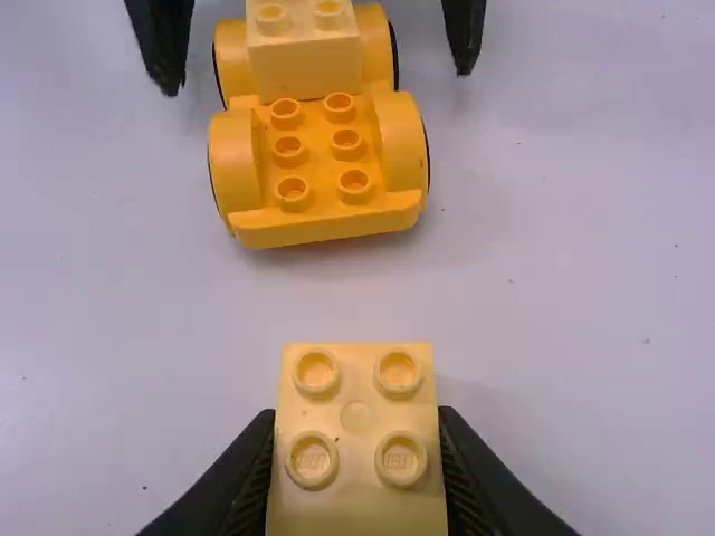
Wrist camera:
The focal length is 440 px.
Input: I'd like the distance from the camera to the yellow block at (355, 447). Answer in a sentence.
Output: From where the picture was taken, the yellow block at (355, 447) is about 8.2 centimetres away.
